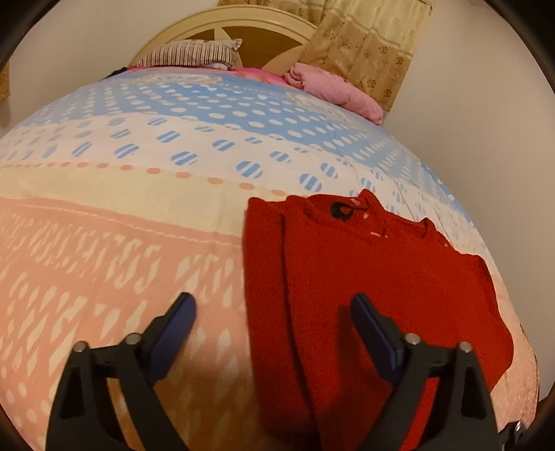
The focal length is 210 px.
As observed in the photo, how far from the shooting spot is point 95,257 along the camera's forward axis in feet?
0.359

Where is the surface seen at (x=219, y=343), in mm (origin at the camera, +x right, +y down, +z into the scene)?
(-29, 59, 105)

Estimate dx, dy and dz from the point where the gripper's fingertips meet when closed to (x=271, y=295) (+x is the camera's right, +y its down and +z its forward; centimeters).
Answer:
(0.0, 0.1, -0.5)

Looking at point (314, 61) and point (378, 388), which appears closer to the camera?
point (378, 388)

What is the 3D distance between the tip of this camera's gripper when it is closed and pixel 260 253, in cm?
2.9

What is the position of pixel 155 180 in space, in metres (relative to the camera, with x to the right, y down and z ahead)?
(-0.107, -0.052, 0.171)

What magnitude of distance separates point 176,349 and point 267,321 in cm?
5.3

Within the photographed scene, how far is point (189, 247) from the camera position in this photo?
0.141 meters

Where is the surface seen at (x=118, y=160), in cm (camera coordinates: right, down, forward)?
(-16.5, -8.3, 17.4)

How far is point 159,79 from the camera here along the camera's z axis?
0.525 m

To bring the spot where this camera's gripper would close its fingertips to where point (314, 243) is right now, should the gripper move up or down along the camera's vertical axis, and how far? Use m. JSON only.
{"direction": "up", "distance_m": 0.030}

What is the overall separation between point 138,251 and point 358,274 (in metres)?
0.164

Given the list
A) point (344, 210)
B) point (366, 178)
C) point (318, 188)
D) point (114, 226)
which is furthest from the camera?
point (366, 178)

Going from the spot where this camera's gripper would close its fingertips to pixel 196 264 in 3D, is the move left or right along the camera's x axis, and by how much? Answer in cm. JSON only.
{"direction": "left", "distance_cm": 4.9}

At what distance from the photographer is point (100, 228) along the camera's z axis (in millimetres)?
123

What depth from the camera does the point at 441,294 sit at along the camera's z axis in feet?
0.551

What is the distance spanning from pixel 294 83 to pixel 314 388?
4.176ft

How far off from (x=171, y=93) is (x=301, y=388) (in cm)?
59.1

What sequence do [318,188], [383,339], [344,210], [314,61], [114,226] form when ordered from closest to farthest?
[383,339] < [114,226] < [344,210] < [318,188] < [314,61]

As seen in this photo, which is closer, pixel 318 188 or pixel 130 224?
pixel 130 224

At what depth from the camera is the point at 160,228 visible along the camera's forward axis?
14.2 centimetres

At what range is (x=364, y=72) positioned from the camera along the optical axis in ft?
3.648

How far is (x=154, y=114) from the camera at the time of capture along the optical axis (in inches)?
10.56

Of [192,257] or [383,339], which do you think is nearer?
[383,339]

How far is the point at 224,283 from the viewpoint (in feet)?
0.432

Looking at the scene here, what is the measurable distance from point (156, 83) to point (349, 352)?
789mm

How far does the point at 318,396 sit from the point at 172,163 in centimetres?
23.1
